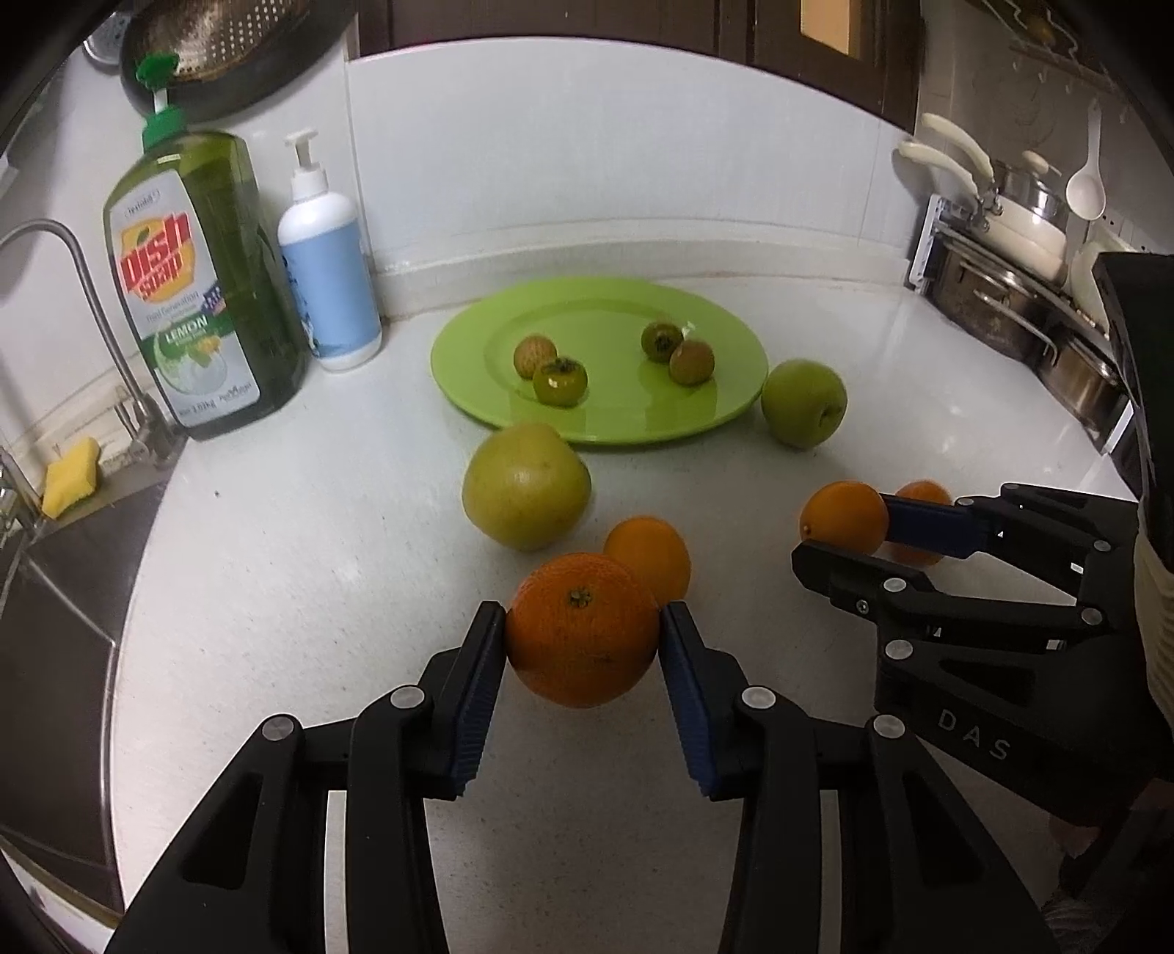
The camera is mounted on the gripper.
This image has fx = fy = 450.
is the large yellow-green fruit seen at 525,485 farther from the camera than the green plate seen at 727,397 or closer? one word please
closer
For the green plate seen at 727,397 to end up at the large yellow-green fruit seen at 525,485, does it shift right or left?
left
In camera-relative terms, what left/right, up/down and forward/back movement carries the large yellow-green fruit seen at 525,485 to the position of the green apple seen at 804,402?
0.136 meters to the right, 0.045 meters up, 0.048 meters forward
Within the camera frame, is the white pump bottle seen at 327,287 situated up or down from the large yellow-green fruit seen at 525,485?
up
